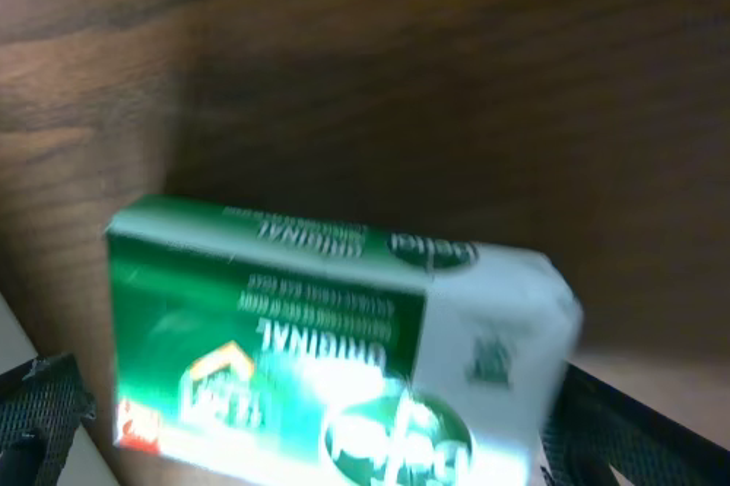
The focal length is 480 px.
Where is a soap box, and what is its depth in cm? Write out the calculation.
Location: (343, 349)
Edges: (114, 325), (557, 390)
Apparent size = √((557 − 114)² + (390 − 325)²) = 448 px
Real size ≈ 7.7 cm
Depth = focal length × real size ÷ apparent size = 480 × 7.7 ÷ 448 = 8.2 cm
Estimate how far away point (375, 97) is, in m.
0.096
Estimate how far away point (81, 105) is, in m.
0.112
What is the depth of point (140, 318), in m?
0.087
